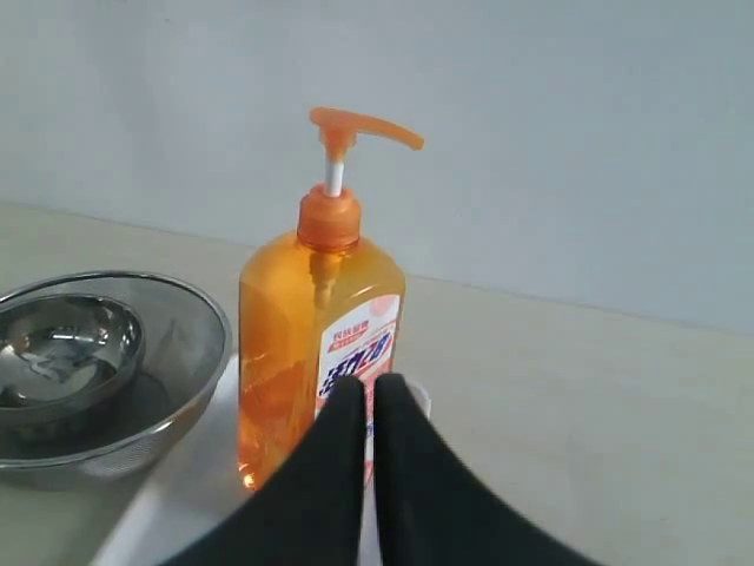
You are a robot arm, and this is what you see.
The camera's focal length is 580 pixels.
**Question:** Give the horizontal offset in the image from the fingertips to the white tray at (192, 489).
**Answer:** Left by 5.3 inches.

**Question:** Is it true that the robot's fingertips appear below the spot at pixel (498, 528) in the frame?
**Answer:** No.

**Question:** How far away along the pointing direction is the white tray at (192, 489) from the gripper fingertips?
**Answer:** 9.9 inches.

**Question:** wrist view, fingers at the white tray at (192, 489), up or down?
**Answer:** Down.

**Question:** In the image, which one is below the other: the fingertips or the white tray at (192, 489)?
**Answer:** The white tray at (192, 489).

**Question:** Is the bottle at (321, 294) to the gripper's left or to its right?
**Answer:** Left.

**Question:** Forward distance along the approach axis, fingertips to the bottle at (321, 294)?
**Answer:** 7.5 inches.

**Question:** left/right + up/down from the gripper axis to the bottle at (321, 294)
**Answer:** Left by 1.1 inches and down by 2.3 inches.

